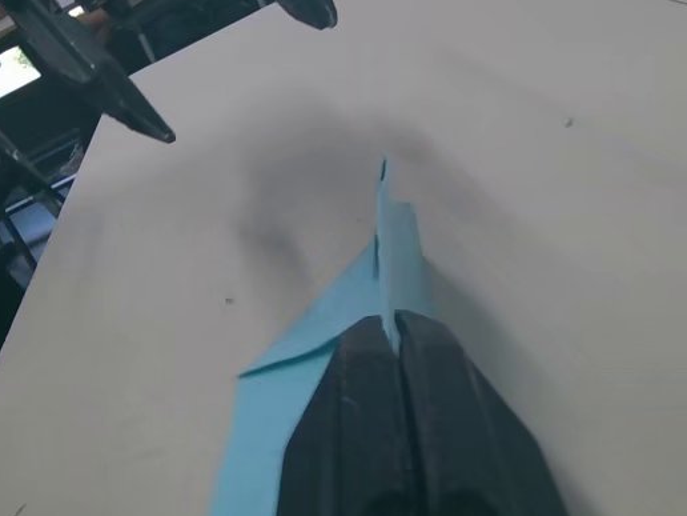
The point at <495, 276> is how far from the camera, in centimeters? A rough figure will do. around 17 centimeters
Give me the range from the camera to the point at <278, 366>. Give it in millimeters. around 176 millimeters
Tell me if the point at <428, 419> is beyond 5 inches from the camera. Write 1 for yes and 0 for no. 0
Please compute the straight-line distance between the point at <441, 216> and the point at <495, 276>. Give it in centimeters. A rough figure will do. around 4 centimeters
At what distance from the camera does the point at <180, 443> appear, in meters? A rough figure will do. around 0.17 meters
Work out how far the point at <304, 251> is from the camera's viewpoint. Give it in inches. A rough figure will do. around 9 inches
